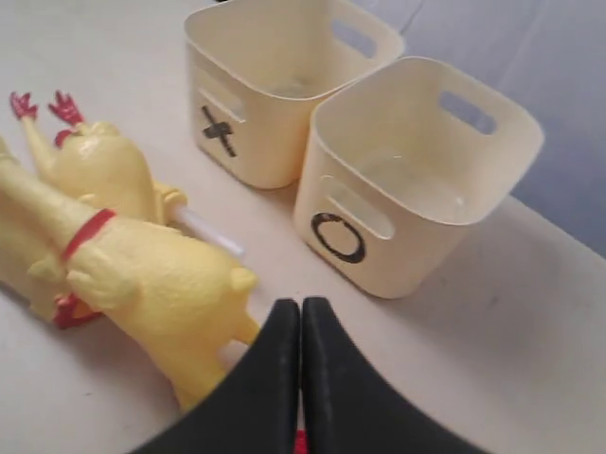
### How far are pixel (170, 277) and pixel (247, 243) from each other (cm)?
Roughly 20.0 centimeters.

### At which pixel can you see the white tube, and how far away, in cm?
(204, 230), 48.9 centimeters

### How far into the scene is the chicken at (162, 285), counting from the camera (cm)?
Roughly 29.4 centimeters.

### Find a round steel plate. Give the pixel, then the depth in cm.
Not in view.

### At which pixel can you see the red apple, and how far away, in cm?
Can't see any red apple.

